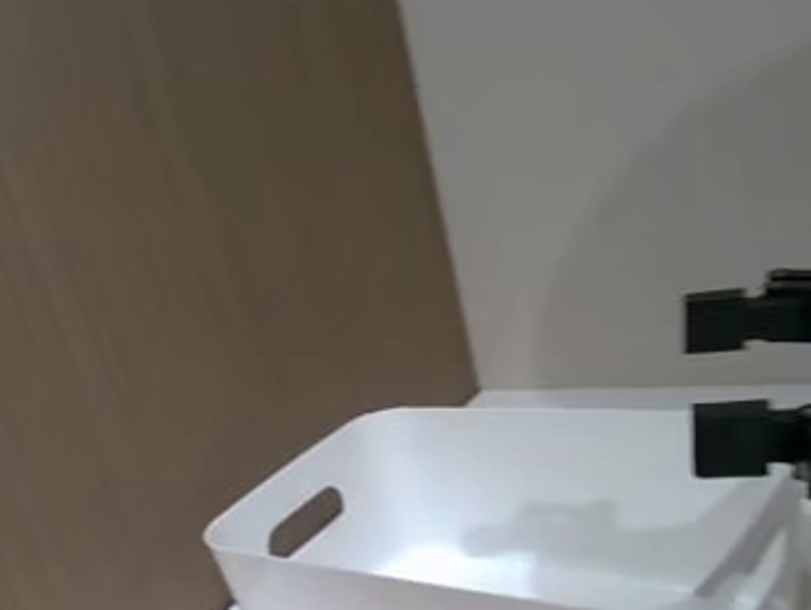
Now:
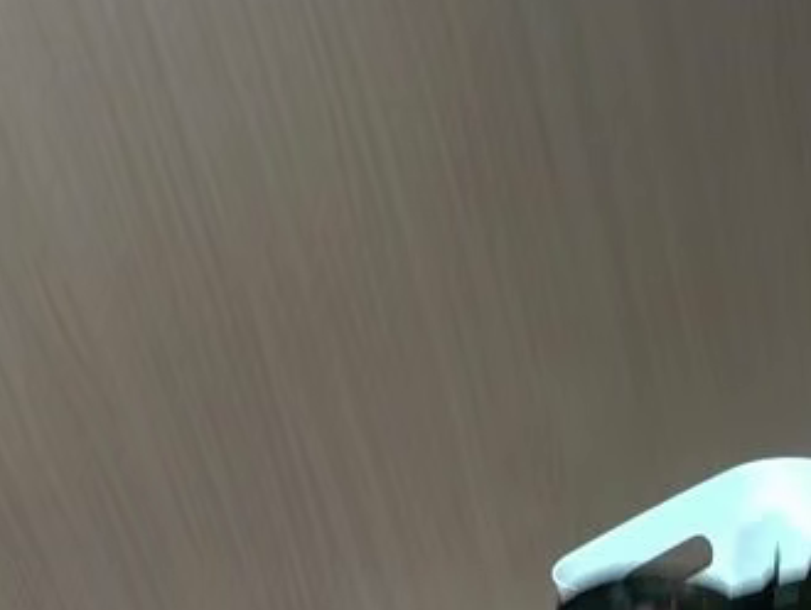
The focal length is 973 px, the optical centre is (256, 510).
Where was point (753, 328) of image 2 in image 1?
[351, 293]
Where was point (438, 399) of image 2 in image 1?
[73, 377]
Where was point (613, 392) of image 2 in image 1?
[237, 359]
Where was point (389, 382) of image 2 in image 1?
[21, 362]
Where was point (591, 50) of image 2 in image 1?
[183, 27]
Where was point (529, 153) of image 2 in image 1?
[136, 127]
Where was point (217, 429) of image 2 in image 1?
out of view
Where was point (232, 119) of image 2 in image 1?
out of view
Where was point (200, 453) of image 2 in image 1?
out of view
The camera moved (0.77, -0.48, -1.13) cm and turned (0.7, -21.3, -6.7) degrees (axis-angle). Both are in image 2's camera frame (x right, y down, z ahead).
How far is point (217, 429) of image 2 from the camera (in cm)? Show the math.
Match in image 1: out of view, so can't triangulate
Depth ≈ 57.0 cm
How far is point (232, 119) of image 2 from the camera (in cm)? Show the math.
Match in image 1: out of view, so can't triangulate
Depth ≈ 54.7 cm
